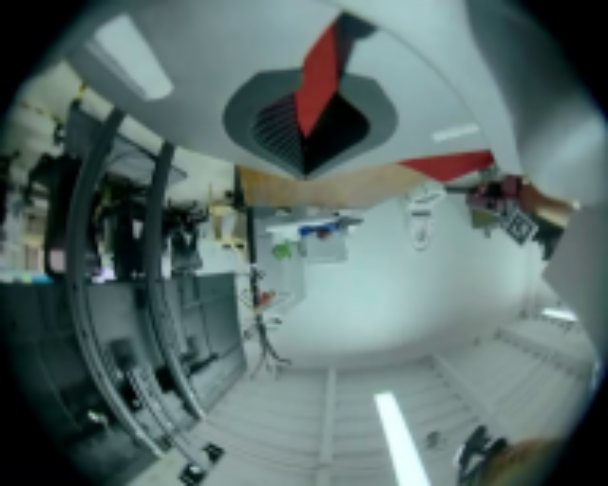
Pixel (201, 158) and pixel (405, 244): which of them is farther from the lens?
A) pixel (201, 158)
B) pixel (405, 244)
B

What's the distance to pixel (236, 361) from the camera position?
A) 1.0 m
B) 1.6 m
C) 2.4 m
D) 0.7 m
D

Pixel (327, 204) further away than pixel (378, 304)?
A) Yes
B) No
B

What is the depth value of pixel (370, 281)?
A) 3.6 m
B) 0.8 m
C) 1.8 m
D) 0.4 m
C

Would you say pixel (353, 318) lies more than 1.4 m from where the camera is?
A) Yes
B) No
A

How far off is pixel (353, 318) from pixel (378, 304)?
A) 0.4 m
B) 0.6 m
A

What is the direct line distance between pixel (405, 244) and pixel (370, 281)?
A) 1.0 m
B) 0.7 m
B

